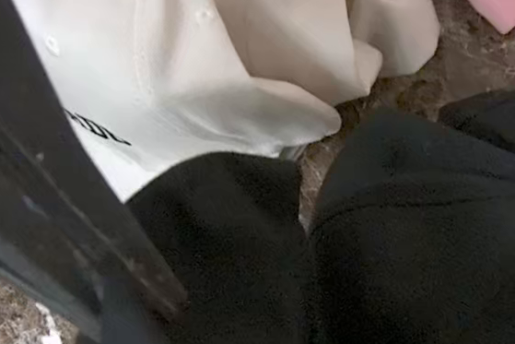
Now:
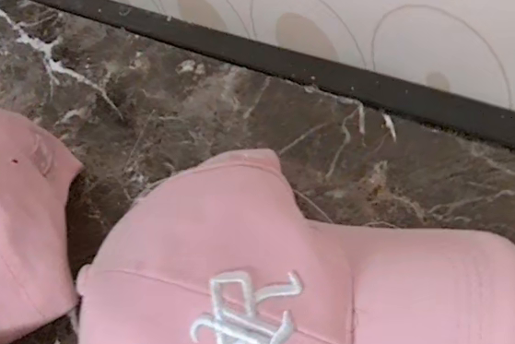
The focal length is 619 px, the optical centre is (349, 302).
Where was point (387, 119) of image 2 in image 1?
out of view
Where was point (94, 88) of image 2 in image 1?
out of view
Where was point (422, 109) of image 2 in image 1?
out of view
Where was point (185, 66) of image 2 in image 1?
out of view
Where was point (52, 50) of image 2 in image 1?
out of view
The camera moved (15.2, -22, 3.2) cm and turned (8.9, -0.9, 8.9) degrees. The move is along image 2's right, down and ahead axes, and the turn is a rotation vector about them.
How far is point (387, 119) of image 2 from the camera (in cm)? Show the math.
Same point in image 1: out of view, so can't triangulate
Estimated depth ~ 37.9 cm
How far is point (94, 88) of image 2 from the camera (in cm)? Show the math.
Same point in image 1: out of view, so can't triangulate
Estimated depth ~ 50.2 cm
